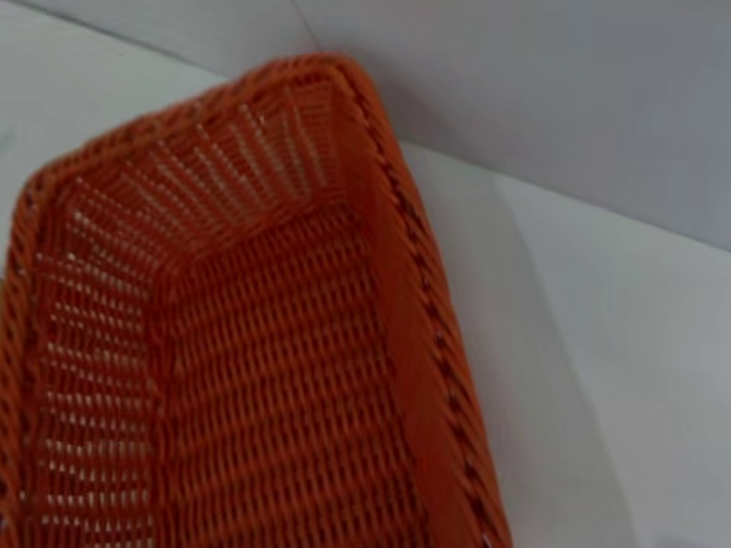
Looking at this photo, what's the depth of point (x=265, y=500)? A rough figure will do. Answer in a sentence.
The range from the camera to point (x=265, y=500) is 38 centimetres.
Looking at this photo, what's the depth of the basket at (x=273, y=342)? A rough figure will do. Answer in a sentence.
The range from the camera to the basket at (x=273, y=342) is 42 centimetres.
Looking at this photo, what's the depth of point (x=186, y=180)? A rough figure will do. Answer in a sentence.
The range from the camera to point (x=186, y=180) is 42 centimetres.
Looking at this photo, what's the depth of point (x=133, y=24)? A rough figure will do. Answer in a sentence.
The range from the camera to point (x=133, y=24) is 55 centimetres.
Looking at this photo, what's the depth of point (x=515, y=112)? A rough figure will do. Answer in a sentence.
The range from the camera to point (x=515, y=112) is 34 centimetres.
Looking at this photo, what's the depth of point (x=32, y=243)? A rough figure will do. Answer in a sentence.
The range from the camera to point (x=32, y=243) is 39 centimetres.
